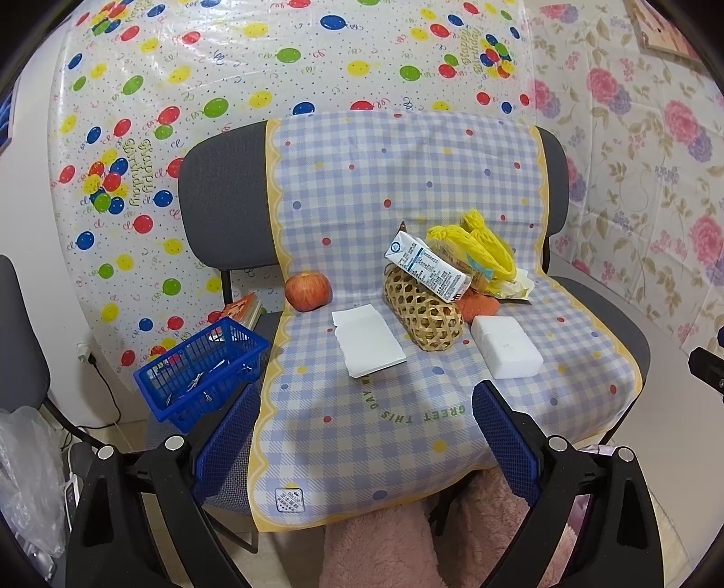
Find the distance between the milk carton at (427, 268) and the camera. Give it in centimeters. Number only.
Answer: 32.9
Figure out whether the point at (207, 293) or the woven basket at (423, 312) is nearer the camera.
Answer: woven basket at (423, 312)
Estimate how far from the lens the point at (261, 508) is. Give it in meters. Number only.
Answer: 0.215
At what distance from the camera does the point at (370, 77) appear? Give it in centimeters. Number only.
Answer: 44.9
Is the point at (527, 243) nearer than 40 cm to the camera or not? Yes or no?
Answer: no
